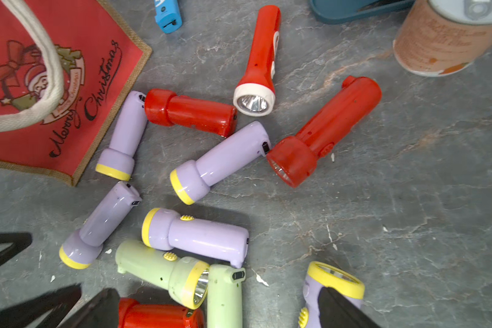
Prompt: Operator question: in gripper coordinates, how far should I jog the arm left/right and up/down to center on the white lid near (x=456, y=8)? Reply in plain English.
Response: The in-plane displacement from the gripper axis to the white lid near (x=456, y=8) amounts to 18.7 centimeters right and 12.9 centimeters up.

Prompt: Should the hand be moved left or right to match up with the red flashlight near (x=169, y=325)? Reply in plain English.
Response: Aligning the TCP with the red flashlight near (x=169, y=325) requires a shift to the left.

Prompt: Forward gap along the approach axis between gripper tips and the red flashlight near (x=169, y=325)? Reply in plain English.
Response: To be level with the red flashlight near (x=169, y=325), the gripper must still advance 7.1 centimeters.

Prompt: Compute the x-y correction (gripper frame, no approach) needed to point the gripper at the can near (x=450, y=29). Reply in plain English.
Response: The in-plane displacement from the gripper axis to the can near (x=450, y=29) amounts to 18.8 centimeters right and 11.6 centimeters up.

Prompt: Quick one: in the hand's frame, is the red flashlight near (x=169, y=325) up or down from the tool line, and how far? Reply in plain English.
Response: The up/down offset of the red flashlight near (x=169, y=325) from the tool axis, in the gripper's own frame, is 14.2 centimeters down.

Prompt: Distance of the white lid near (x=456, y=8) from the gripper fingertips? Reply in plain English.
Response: The white lid near (x=456, y=8) sits 26.8 centimeters from the gripper's fingertips.

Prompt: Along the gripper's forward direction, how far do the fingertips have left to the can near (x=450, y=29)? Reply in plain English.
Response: Along where the gripper points, the separation between its tips and the can near (x=450, y=29) is 14.2 centimeters.

